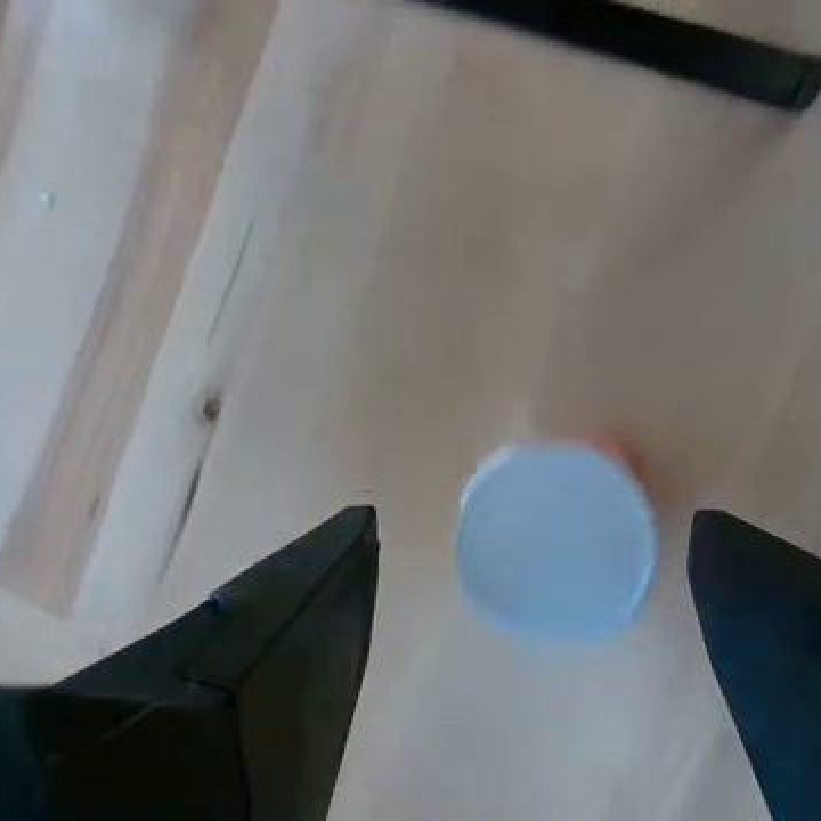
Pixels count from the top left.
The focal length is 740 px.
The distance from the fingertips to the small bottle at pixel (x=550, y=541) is 17 mm.
